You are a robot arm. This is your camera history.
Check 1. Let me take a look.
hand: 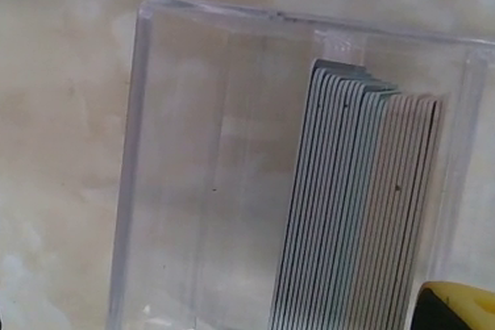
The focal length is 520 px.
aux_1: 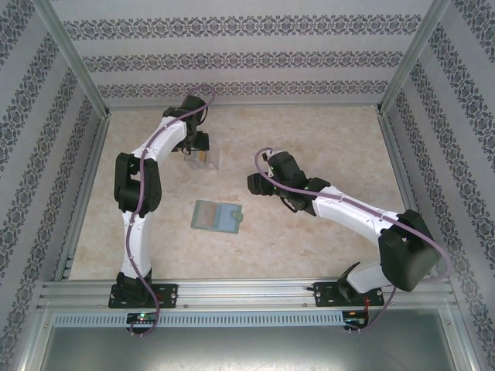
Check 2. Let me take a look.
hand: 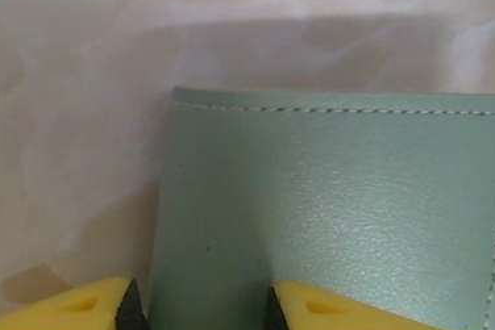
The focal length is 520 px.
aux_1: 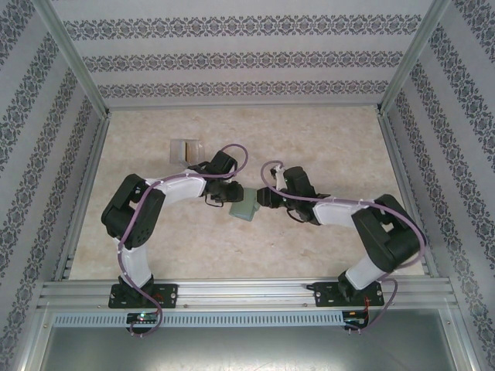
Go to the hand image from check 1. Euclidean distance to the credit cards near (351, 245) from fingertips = 3 centimetres
